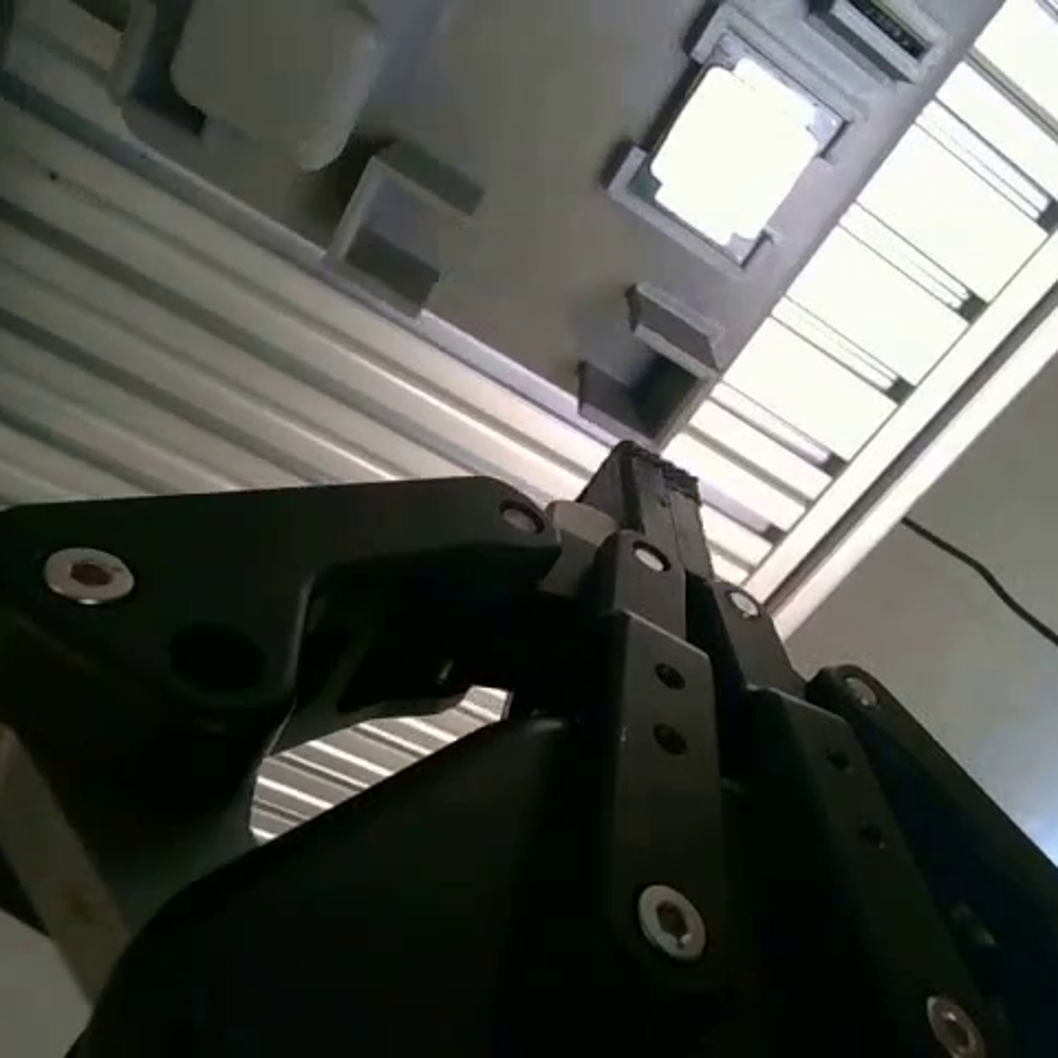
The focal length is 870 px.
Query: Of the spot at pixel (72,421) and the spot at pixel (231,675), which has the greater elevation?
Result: The spot at pixel (231,675).
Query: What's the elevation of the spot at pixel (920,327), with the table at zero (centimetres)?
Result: 0.0 centimetres.
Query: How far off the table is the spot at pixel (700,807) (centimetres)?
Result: 26.4 centimetres.
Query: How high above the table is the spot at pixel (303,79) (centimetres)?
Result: 14.4 centimetres.
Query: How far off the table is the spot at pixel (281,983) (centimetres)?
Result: 28.4 centimetres.
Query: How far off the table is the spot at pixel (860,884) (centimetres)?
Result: 26.9 centimetres.
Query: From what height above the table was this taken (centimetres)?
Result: 31.5 centimetres.
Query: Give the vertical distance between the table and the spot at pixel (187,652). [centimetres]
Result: 25.9 centimetres.
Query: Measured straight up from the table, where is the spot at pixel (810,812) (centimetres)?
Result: 26.0 centimetres.
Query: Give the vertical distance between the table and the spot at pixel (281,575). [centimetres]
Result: 24.8 centimetres.
